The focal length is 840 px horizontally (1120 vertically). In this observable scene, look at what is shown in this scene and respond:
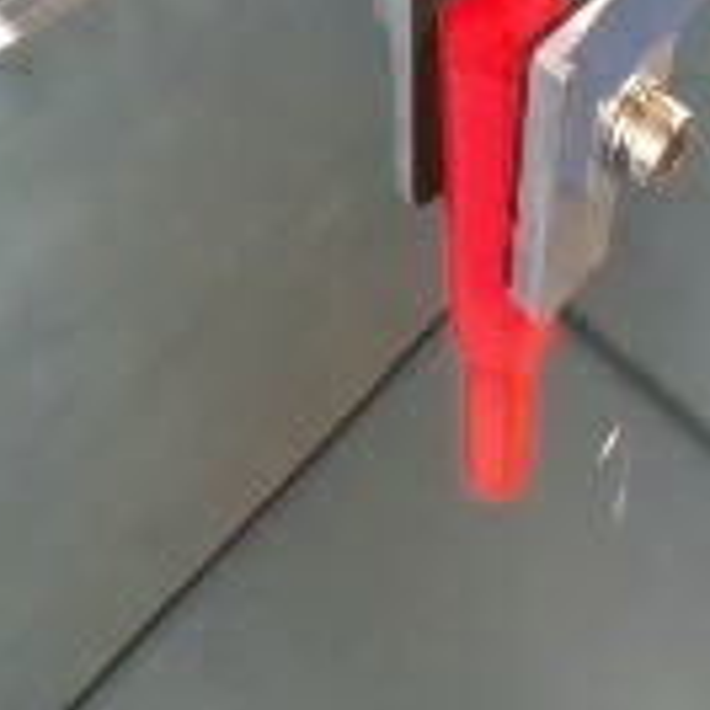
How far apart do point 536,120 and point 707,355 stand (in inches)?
14.73

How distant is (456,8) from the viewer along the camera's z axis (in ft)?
0.444

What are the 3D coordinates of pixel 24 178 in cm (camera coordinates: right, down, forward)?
(-15.1, -6.1, 40.3)

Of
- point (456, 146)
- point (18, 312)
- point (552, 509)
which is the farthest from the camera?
point (552, 509)

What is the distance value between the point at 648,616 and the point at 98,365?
286 millimetres

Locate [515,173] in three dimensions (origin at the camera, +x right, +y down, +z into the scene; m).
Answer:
(0.026, -0.022, 0.133)

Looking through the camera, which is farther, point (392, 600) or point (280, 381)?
point (280, 381)

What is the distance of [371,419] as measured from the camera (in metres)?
0.486

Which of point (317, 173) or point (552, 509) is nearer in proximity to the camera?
point (552, 509)

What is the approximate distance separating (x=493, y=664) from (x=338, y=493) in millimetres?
112

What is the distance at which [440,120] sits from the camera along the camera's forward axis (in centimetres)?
14.4

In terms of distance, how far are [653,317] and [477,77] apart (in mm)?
374

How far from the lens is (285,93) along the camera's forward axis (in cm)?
46.5

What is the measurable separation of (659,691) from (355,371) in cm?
21.0

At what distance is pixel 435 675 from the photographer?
1.323ft

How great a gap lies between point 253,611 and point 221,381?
0.297ft

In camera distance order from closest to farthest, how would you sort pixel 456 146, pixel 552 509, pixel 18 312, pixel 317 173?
pixel 456 146, pixel 18 312, pixel 552 509, pixel 317 173

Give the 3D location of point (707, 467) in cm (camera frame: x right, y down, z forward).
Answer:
(19.5, 4.7, 44.5)

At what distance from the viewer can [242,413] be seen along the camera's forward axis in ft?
1.484

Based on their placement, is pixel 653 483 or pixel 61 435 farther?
pixel 653 483

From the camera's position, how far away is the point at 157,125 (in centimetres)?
43.3

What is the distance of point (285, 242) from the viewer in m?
0.465

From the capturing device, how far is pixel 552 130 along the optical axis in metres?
0.115
